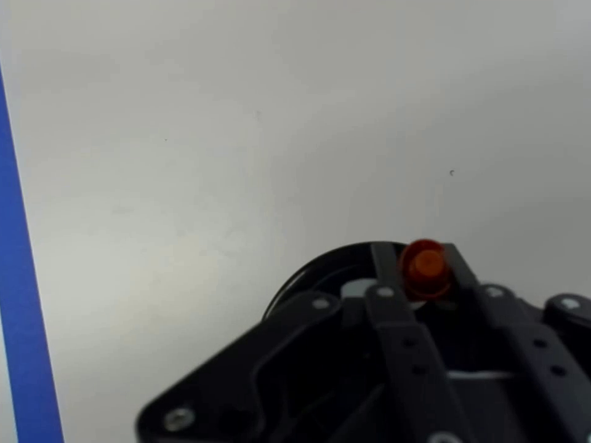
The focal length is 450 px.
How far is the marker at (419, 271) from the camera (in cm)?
14.7
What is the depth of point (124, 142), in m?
0.311
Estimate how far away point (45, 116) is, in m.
0.317
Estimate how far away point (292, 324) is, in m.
0.111
